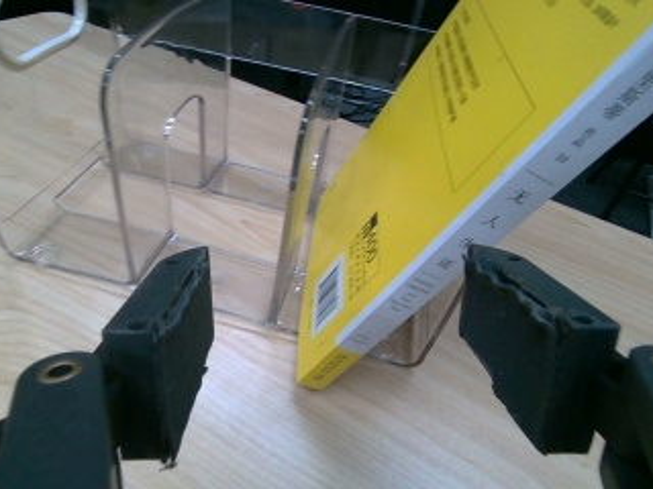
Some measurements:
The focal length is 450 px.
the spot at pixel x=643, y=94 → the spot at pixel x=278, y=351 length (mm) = 183
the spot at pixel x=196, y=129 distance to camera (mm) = 272
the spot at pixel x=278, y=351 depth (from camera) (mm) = 230
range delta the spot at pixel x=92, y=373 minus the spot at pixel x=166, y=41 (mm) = -152
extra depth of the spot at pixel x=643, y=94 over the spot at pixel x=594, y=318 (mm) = 35
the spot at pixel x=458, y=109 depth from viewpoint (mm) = 171
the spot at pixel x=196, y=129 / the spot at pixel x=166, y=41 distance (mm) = 66
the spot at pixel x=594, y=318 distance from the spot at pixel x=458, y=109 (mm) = 119
